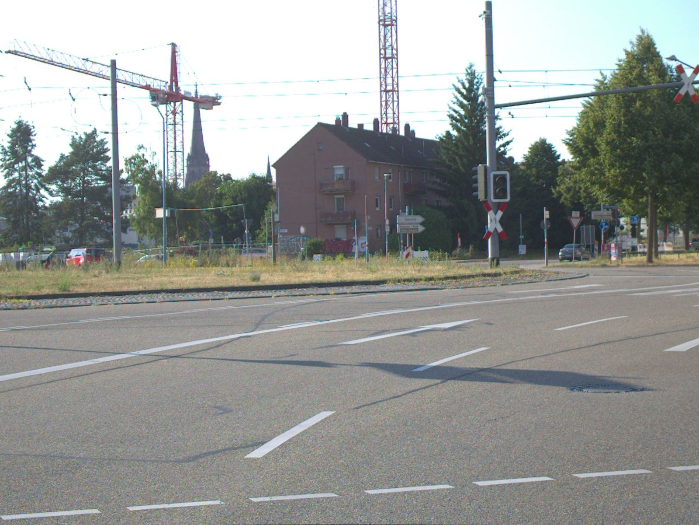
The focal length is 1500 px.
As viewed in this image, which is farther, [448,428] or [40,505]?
[448,428]

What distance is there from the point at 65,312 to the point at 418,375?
1301cm

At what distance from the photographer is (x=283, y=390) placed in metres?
14.7

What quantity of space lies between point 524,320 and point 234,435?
13.2 meters

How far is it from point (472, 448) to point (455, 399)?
317cm

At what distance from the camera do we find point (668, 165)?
76367mm

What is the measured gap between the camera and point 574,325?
74.7 feet

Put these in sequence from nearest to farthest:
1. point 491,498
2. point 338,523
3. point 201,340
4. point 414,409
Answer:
point 338,523 < point 491,498 < point 414,409 < point 201,340

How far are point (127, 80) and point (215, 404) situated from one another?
49.4 m

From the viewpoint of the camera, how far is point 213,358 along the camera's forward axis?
18.3 m

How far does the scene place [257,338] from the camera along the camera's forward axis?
21108 millimetres

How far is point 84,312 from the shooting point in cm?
2738

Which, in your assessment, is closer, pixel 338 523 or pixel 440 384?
pixel 338 523

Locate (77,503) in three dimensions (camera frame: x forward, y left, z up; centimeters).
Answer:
(856, 156, -137)

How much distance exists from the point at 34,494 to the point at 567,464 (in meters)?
3.49

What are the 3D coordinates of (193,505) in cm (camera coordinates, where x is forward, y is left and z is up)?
(856, 89, -138)

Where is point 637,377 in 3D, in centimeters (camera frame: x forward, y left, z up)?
(1557, -300, -119)

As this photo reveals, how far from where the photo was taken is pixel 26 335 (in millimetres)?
22027

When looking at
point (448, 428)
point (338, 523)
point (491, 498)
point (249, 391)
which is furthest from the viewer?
point (249, 391)

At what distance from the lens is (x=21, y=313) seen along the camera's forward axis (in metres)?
27.2

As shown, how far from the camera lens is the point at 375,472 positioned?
9.67 meters

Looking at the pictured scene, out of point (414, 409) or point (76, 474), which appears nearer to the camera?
point (76, 474)

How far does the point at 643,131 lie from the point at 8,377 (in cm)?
6413
